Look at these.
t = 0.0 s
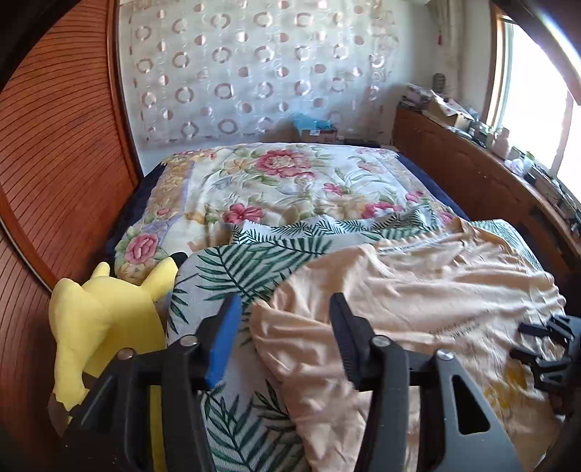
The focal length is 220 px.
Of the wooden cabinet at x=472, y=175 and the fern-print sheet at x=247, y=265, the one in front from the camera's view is the fern-print sheet.
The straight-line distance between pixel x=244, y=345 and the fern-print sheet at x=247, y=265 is 0.090 m.
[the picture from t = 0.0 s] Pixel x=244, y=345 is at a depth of 0.180 m.
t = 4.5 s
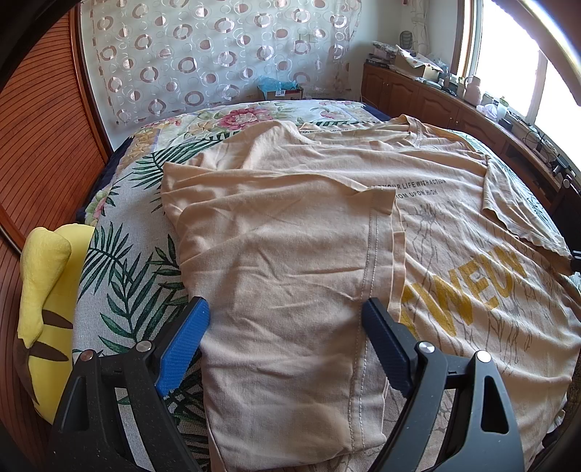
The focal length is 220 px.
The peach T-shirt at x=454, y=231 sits 0.149 m from the camera.
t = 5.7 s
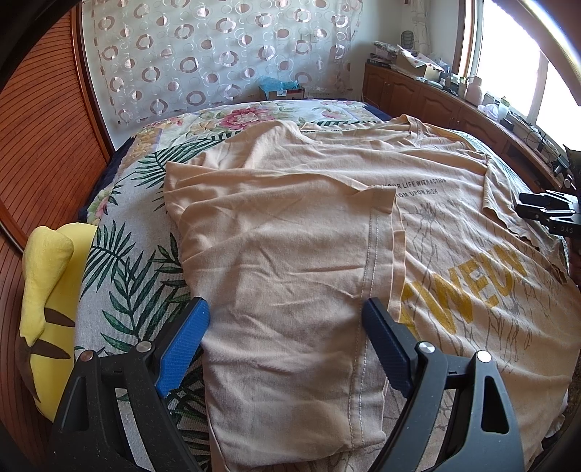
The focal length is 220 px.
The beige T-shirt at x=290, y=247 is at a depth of 0.129 m.
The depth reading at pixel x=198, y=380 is 0.095 m.
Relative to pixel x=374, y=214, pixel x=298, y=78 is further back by 1.368 m.
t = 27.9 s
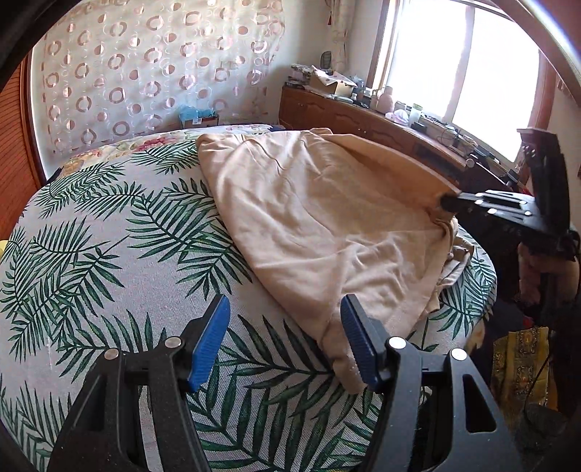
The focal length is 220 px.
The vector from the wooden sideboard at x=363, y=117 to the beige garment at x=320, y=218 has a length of 1.453 m.
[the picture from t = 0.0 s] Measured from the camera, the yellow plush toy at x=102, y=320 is 0.229 m away.
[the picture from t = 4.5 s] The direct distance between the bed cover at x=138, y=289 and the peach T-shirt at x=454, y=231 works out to 0.245 m.
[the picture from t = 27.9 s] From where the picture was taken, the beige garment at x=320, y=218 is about 0.219 m away.
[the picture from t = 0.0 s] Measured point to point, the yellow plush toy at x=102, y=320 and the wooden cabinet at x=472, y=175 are 1.826 m apart.
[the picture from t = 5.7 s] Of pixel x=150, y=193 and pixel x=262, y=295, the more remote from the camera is pixel x=150, y=193.
